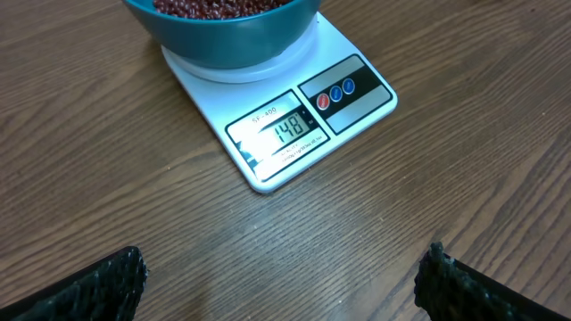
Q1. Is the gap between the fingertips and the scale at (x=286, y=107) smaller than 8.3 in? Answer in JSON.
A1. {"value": true}

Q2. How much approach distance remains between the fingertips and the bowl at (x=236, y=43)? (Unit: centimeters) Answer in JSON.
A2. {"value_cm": 13.0}

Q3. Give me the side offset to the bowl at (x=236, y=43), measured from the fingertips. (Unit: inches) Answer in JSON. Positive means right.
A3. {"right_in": -1.2}

